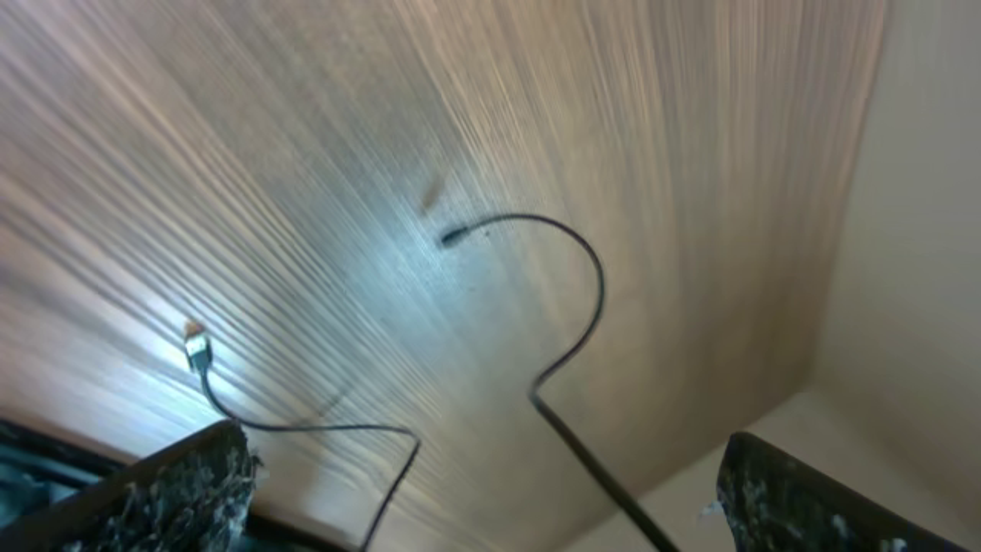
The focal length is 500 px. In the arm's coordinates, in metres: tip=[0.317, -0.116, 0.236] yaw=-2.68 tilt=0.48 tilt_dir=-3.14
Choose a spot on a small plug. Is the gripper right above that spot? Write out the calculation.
Small plug: at (195, 336)
Going straight down, the gripper lands at: (298, 82)
Offset right in the image ≈ -0.103 m
Offset up in the image ≈ -0.160 m
Image right, in the arm's axes = (cos(yaw), sin(yaw)) = (cos(-2.68), sin(-2.68)) = (-0.895, -0.445)
Image up, in the arm's axes = (-sin(yaw), cos(yaw)) = (0.445, -0.895)
Move = offset right × image right + offset up × image up = -0.103 × (-0.895, -0.445) + (-0.160) × (0.445, -0.895) = (0.021, 0.189) m
Target = tip + move = (0.317, -0.116) + (0.021, 0.189) = (0.338, 0.073) m
Length of the move = √(0.021² + 0.189²) = 0.190 m
Lined up (within 0.02 m)? 0.190 ≥ 0.02, so no
